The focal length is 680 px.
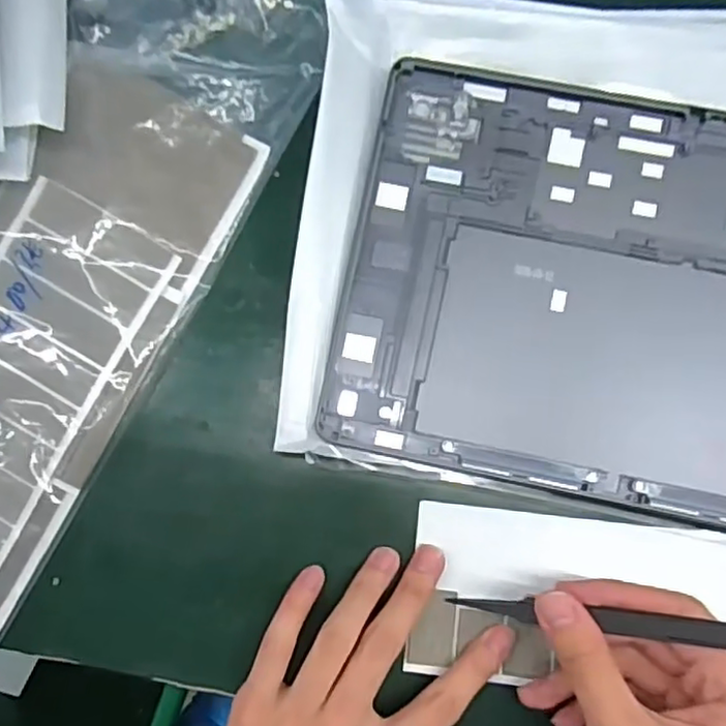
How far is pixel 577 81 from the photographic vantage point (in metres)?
0.319

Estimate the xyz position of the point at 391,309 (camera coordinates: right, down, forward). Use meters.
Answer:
(0.010, -0.021, 0.302)

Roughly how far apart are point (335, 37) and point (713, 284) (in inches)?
7.48

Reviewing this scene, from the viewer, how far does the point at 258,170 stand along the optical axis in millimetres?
336

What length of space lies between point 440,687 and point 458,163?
0.228m

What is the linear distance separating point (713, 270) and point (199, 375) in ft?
0.748

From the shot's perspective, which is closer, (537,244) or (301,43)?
(537,244)

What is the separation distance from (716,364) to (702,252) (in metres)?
0.047

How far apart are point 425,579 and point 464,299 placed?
4.93 inches

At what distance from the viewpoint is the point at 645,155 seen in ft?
1.044

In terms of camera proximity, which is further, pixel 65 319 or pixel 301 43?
pixel 301 43

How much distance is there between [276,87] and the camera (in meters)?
0.343

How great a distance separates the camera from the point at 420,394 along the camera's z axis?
0.298 m

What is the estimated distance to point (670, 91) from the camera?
0.320 metres

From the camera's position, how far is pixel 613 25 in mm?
325

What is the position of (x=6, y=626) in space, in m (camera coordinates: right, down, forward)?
(-0.172, 0.127, 0.296)

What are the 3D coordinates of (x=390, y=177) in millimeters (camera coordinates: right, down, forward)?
(9, -78, 309)

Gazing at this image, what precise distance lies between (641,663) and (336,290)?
0.207m

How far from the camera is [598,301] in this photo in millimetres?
308

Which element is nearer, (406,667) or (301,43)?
(406,667)

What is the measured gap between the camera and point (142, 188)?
12.33 inches
